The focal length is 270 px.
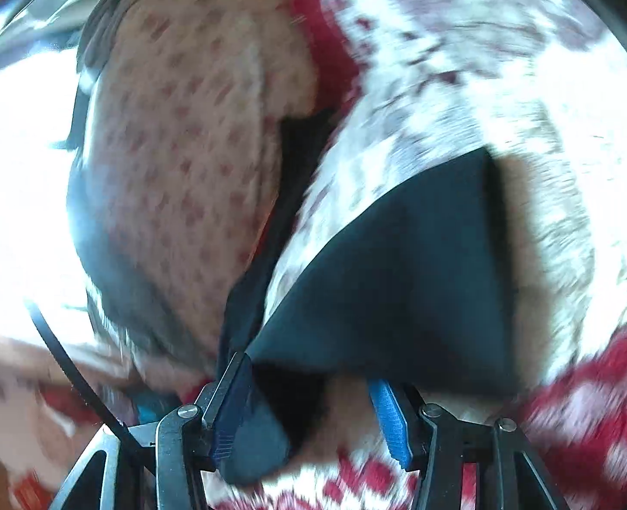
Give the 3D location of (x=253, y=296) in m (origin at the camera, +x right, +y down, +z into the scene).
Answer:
(-0.088, 0.061, 0.383)

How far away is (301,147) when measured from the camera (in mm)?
354

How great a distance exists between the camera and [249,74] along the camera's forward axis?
1.186ft

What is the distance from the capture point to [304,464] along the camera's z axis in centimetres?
18.1

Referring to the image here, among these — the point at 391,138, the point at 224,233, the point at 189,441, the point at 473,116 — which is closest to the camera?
the point at 189,441

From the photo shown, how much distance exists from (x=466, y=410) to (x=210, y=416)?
10.6 cm

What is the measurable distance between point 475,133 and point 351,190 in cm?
11.9

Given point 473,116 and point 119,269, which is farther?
point 119,269

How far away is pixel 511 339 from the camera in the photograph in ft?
0.264

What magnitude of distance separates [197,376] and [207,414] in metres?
0.858

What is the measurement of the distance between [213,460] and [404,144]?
0.194 meters

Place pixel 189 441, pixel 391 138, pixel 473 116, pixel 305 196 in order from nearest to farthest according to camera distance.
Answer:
pixel 189 441 → pixel 473 116 → pixel 391 138 → pixel 305 196

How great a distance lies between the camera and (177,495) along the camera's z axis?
0.036m

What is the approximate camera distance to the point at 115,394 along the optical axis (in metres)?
0.872

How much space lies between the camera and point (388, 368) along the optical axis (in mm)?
104

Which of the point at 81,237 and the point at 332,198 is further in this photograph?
the point at 81,237

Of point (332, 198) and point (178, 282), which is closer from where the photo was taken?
point (332, 198)

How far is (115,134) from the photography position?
1.405 ft

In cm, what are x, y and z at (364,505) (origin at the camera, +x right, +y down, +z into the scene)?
(3.5, 15.7, 11.2)

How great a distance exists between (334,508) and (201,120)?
0.588 m

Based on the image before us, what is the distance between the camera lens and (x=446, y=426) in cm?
6.1

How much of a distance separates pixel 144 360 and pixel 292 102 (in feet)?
3.412

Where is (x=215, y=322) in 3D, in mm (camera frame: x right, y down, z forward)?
(-246, 165, 623)
